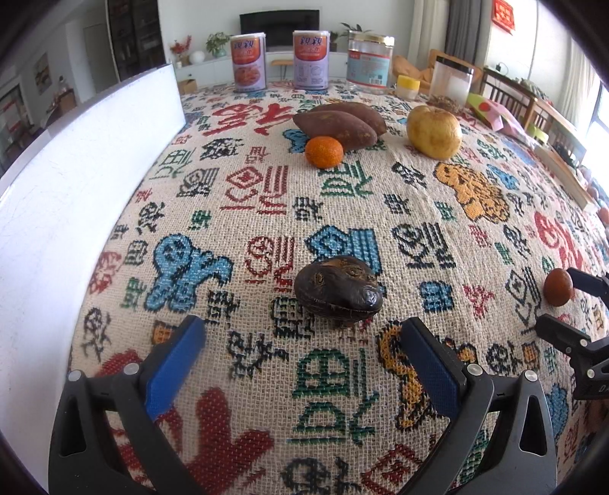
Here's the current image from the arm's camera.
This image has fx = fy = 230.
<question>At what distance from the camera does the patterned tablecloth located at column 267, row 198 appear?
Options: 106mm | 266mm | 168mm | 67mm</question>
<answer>168mm</answer>
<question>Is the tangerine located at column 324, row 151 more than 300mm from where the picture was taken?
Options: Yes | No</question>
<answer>No</answer>
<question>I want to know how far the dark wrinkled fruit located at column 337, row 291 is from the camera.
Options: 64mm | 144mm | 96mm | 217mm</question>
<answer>96mm</answer>
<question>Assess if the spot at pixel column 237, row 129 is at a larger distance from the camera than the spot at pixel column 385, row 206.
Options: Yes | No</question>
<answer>Yes</answer>
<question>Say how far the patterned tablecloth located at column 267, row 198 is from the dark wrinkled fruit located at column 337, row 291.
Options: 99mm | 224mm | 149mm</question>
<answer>99mm</answer>
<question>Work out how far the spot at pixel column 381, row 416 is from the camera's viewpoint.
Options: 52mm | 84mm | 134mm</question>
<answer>84mm</answer>
